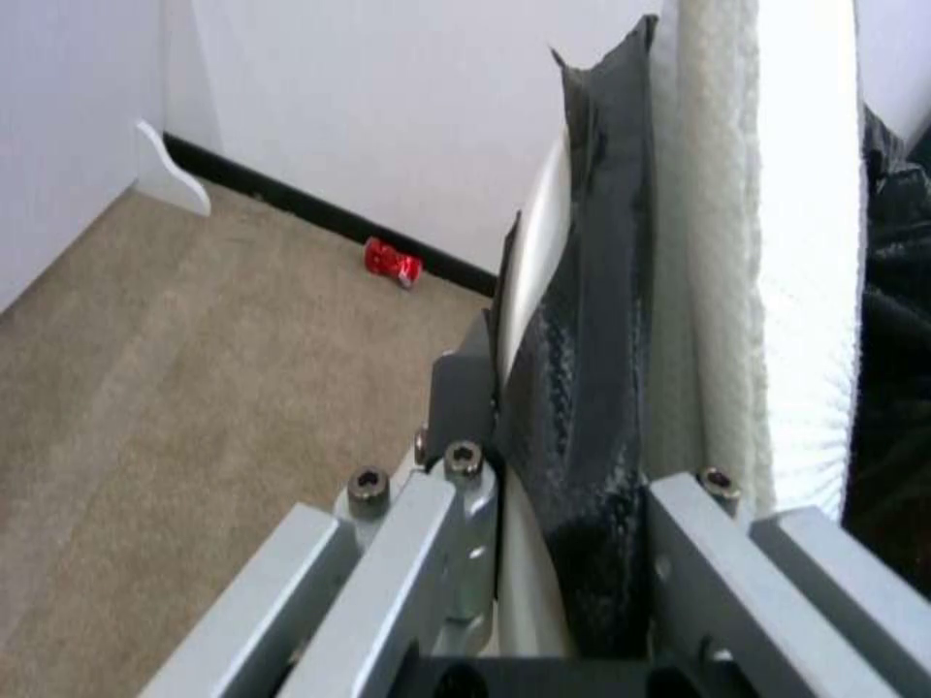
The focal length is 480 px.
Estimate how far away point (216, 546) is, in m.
0.637
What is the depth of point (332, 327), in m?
0.956
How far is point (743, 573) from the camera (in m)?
0.067
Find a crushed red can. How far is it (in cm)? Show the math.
Location: (392, 263)
Edge pixels: (364, 250), (419, 276)
Size in pixels = sqrt((419 - 364)**2 + (276 - 250)**2) = 61 px
True size ~ 13.5 cm
Distance = focal length * true size / size in pixels = 480 * 13.5 / 61 = 106.2 cm
